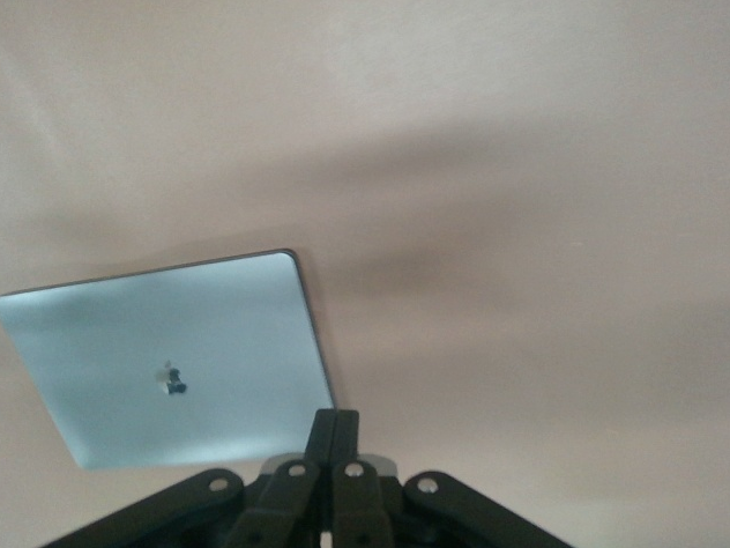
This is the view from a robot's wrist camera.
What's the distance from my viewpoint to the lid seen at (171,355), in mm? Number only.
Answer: 420
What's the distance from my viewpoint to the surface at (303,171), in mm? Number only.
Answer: 354
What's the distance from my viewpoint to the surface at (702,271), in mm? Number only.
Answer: 348
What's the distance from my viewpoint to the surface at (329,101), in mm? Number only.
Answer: 332
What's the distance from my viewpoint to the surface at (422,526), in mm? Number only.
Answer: 105
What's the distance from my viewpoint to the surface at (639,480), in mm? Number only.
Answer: 426
